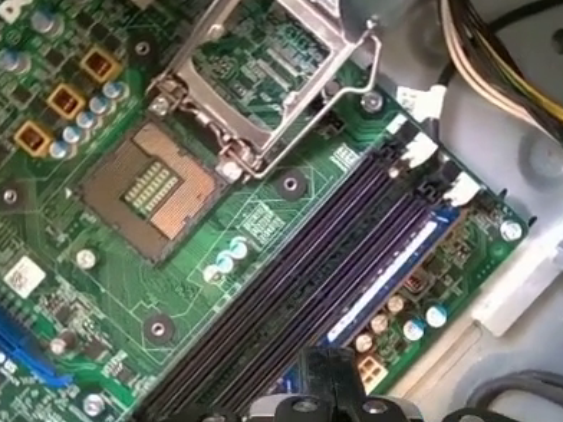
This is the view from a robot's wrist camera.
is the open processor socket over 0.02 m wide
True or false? True.
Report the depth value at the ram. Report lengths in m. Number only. 0.190
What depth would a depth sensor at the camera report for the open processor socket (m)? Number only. 0.213
